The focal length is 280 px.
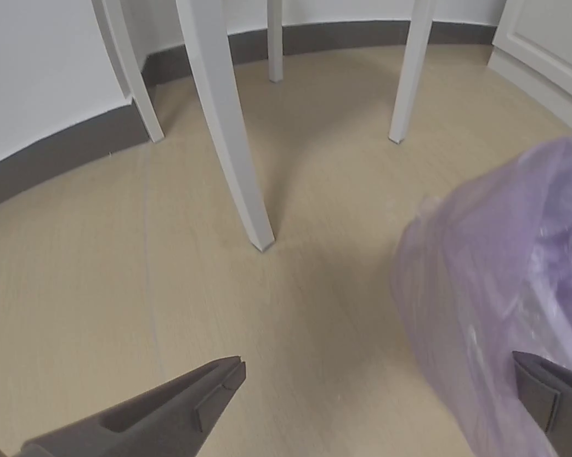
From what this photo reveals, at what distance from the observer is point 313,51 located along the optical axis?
791mm

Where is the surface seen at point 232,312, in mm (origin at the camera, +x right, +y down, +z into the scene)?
(-68, 102, 353)

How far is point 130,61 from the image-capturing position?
441 millimetres

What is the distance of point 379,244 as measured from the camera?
38.2 centimetres

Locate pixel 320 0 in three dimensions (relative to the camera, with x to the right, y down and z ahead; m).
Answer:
(0.059, -0.652, 0.679)

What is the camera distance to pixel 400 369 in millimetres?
283

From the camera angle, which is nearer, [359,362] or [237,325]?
[359,362]

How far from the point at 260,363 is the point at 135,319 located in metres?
0.179

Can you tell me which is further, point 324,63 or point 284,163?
point 324,63

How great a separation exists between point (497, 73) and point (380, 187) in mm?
761

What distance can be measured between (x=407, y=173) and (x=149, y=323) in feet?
1.493

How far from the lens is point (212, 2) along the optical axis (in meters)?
0.163

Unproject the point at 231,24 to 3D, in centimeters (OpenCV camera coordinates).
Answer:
(-17.7, -54.5, 68.5)

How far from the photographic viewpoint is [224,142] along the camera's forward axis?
252 millimetres

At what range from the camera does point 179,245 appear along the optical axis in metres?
0.422

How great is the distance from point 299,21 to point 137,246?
727mm

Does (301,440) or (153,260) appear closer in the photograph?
(301,440)

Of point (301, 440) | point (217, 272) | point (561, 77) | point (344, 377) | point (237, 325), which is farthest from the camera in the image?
point (561, 77)

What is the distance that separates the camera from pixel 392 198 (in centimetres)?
42.7

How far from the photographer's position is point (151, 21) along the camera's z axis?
61.6cm

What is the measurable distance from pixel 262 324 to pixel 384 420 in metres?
0.175

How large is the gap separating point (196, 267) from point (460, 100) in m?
0.710

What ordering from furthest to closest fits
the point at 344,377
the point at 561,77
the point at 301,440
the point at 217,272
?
1. the point at 561,77
2. the point at 217,272
3. the point at 344,377
4. the point at 301,440
